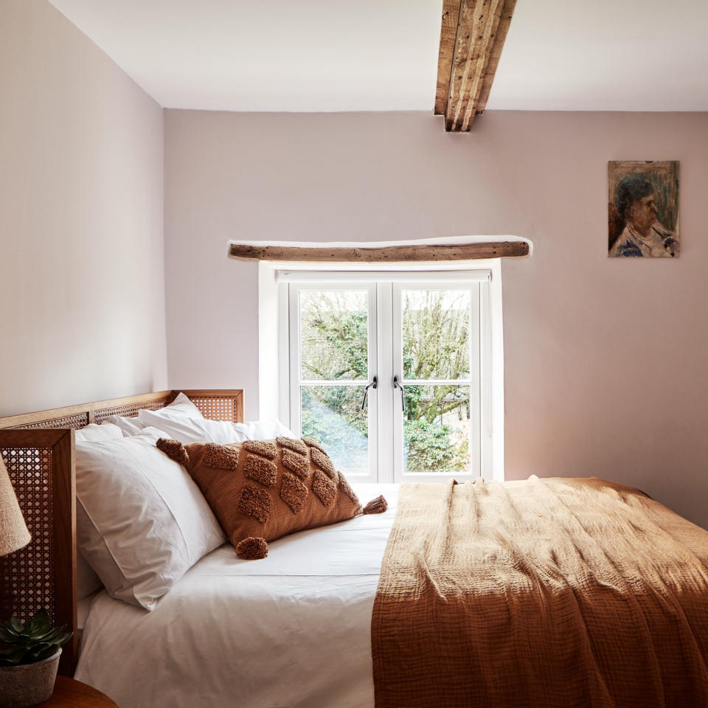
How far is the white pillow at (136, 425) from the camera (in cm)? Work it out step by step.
Opposite edges: (112, 424), (195, 405)
Real size ≈ 33.3 cm
Size in the image = √((195 - 112)² + (424 - 405)²) = 85 px
Focal length ≈ 610 px
Depth = focal length · real size / size in the image = 610 · 33.3 / 85 = 239.0 cm
